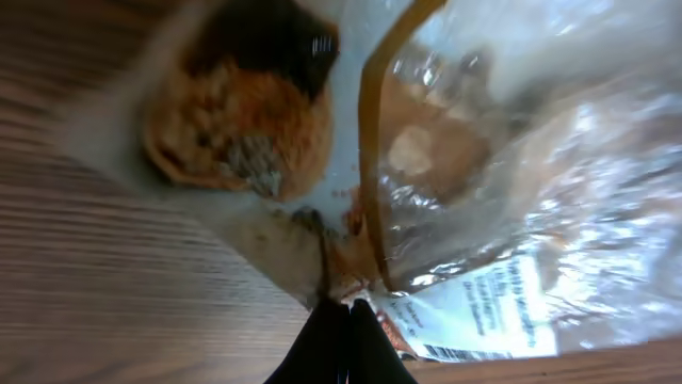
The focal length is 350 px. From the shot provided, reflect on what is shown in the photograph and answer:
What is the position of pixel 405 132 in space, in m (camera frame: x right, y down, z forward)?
(0.016, -0.016, 0.089)

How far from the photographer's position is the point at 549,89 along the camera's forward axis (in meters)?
0.089

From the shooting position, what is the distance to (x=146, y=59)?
7.3cm

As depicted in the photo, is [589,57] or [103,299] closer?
[589,57]

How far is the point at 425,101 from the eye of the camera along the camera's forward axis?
0.086 m

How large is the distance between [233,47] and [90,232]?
0.224ft

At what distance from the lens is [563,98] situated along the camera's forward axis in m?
0.091

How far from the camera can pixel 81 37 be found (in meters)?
0.069

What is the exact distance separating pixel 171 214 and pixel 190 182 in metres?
0.014

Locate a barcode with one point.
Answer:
[448, 352]

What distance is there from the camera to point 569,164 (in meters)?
0.100

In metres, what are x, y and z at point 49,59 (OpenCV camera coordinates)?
(-0.061, -0.028, 0.071)

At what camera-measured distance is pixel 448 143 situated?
0.092 meters

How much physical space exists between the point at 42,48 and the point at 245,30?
41mm

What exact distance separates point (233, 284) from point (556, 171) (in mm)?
108

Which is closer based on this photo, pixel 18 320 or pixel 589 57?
pixel 589 57

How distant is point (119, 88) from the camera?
7.6 centimetres
